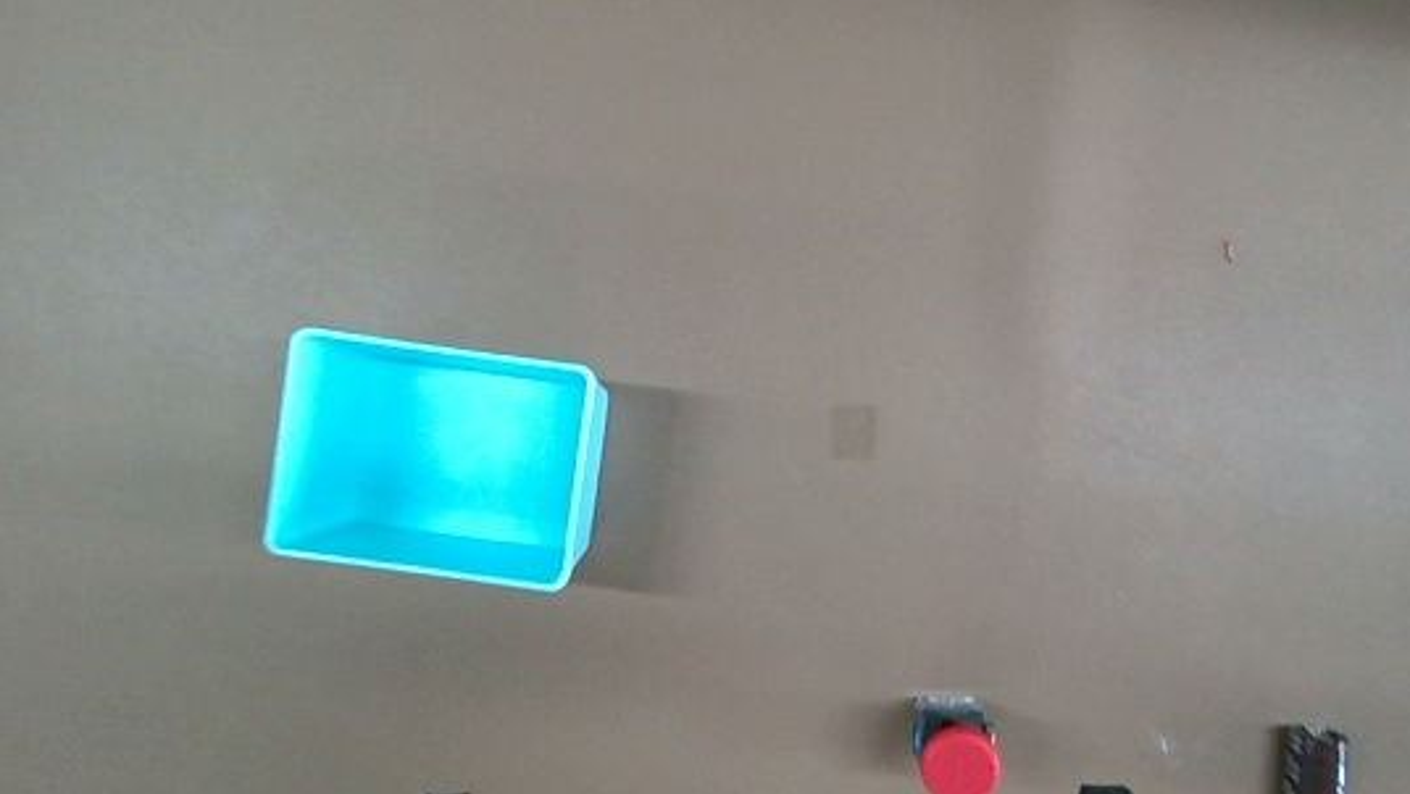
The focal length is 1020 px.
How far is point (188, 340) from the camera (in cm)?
54.5
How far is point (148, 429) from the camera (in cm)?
54.4
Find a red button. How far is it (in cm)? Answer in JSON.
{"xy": [958, 758], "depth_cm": 48.9}
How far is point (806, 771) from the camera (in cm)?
55.7
